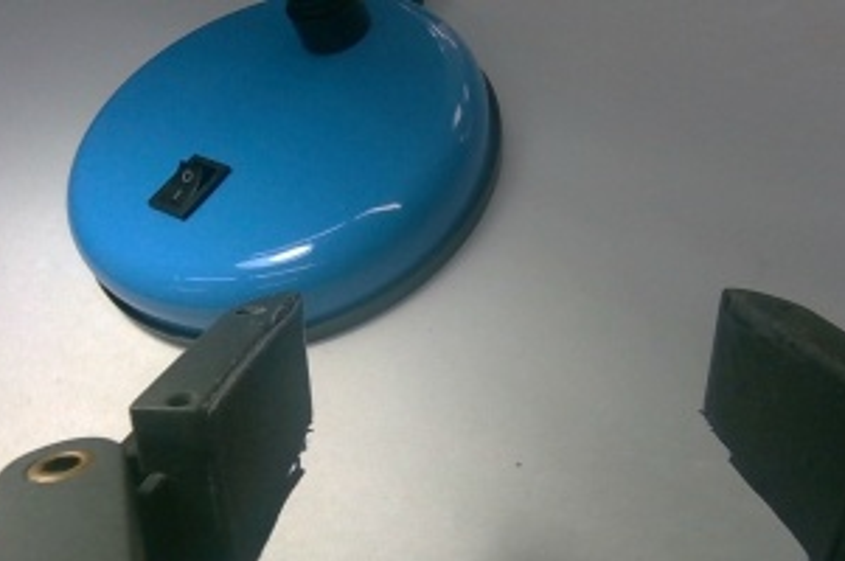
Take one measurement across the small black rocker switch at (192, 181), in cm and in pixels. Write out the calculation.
True span ~ 2.0 cm
Endpoints: (163, 211), (212, 161)
Apparent span = sqrt((212 - 163)**2 + (211 - 161)**2) = 70 px
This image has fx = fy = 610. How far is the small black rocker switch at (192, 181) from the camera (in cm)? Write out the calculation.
Distance = focal length * true span / apparent span = 610 * 2.0 / 70 = 17.4 cm
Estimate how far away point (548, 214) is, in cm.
18.0
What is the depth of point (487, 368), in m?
0.158
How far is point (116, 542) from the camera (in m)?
0.055
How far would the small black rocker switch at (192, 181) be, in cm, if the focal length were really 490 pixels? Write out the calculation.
Distance = focal length * true span / apparent span = 490 * 2.0 / 70 = 14.0 cm
